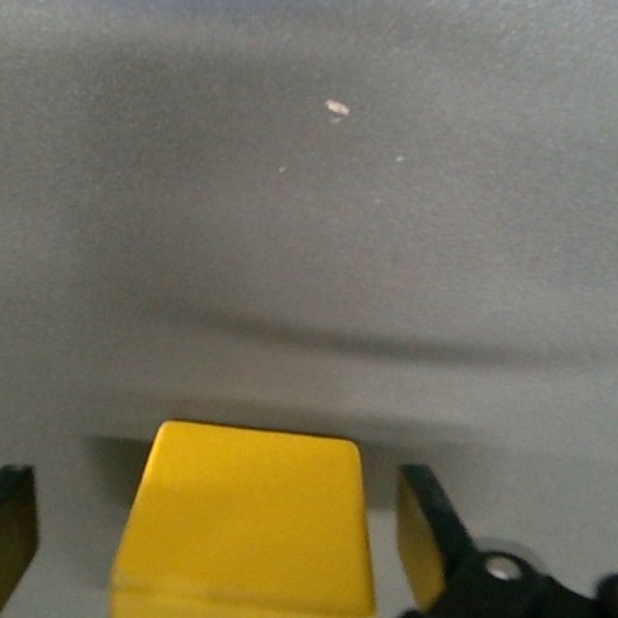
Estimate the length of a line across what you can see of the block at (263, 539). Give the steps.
True size ≈ 4.9 cm
Opposite edges: (121, 539), (369, 539)
Size in pixels = 369 - 121 = 248 px
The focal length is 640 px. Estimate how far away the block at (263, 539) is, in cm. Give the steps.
Distance = focal length × true size / size in pixels = 640 × 4.9 / 248 = 12.6 cm
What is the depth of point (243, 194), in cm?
13.8
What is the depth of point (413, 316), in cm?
14.5
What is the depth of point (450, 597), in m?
0.097
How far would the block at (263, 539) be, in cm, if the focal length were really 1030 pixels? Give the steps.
Distance = focal length × true size / size in pixels = 1030 × 4.9 / 248 = 20.4 cm
